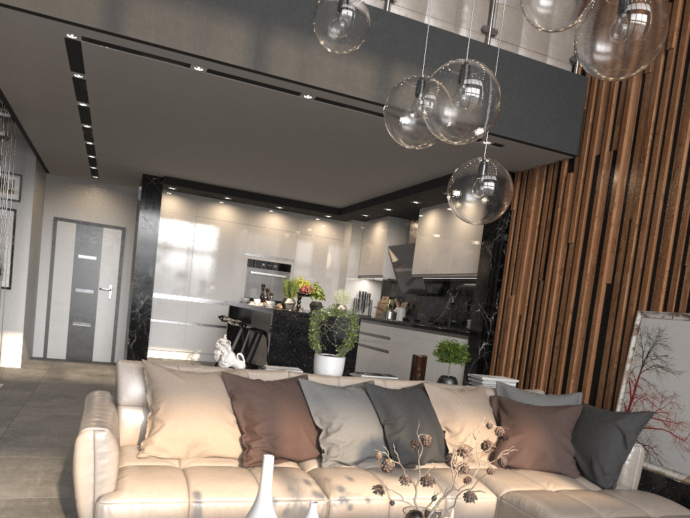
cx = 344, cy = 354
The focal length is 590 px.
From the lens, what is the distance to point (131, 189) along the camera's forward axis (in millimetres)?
8852

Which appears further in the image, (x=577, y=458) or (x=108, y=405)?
(x=577, y=458)

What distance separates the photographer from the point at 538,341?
16.1 feet

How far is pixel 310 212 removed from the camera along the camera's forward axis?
27.9ft

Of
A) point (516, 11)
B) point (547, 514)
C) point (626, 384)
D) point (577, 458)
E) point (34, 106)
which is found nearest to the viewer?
point (547, 514)

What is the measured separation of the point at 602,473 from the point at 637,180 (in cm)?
209

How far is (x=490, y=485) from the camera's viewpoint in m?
3.27

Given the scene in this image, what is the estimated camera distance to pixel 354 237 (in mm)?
8772

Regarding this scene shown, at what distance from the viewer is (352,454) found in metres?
3.27

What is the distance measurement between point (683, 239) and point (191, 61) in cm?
329

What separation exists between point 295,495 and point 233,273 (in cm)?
617

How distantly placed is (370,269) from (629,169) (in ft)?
14.9

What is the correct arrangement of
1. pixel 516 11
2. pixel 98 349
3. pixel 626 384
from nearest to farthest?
pixel 626 384 < pixel 516 11 < pixel 98 349

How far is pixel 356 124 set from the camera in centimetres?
454

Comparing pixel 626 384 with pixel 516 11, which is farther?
pixel 516 11

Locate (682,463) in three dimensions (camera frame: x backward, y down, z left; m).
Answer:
(-3.52, 0.64, -2.01)

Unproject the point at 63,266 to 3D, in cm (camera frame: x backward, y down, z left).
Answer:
(-861, -130, 412)

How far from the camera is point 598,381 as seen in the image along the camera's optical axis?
4315 mm

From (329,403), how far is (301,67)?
2.18 metres

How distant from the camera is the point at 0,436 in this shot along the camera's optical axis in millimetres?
4384

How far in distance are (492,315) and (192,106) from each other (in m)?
3.13

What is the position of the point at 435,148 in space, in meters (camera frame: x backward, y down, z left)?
(-4.91, -1.72, -0.76)

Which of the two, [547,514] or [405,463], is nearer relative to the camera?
[547,514]
